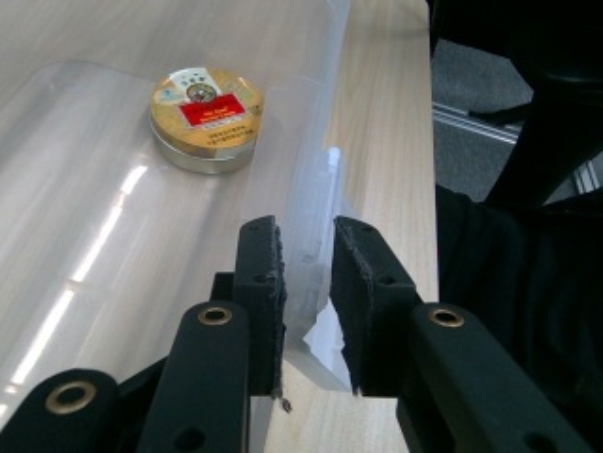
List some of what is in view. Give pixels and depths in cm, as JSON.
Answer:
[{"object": "red label", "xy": [206, 112], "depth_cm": 23.6}]

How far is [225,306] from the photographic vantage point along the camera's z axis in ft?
0.234

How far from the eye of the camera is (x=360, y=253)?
0.284ft

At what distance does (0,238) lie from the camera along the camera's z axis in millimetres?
193

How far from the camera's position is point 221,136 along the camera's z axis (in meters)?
0.229

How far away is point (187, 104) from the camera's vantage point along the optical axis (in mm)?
236

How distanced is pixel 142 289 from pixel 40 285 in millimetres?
47

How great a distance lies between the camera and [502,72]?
1.658 metres

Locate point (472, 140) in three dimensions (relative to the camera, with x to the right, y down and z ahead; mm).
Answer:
(558, -283, 1392)

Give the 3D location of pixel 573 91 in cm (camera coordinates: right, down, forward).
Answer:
(22.5, -11.2, 35.6)

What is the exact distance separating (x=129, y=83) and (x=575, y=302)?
0.362 m

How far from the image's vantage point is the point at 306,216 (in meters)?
0.101

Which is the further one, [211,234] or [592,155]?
[592,155]

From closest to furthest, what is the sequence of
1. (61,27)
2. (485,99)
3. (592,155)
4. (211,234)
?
(211,234) → (61,27) → (592,155) → (485,99)

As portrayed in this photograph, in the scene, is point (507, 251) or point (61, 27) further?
point (507, 251)

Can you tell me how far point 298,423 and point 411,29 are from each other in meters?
0.361

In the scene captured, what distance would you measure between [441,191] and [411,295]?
345 millimetres

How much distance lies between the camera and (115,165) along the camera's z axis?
233 millimetres
